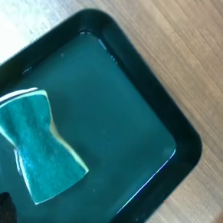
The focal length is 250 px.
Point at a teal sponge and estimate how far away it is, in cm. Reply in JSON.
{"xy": [40, 156], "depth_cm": 21.4}
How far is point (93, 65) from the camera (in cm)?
26.0
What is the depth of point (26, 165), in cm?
21.4
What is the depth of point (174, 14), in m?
0.30
